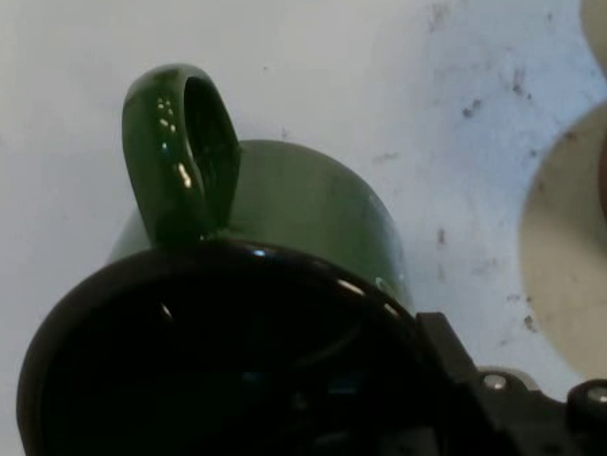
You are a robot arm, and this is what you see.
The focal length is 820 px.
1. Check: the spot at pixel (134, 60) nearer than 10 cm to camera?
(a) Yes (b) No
(b) No
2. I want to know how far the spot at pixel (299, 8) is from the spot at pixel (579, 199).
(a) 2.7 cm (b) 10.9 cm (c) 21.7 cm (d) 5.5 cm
(b) 10.9 cm
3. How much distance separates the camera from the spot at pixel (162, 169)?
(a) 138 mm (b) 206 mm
(a) 138 mm
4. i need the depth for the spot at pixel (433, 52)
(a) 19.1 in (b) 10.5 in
(b) 10.5 in
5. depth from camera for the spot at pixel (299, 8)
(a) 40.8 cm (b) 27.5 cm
(b) 27.5 cm
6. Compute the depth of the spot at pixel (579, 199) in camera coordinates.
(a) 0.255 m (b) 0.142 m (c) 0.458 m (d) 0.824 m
(a) 0.255 m
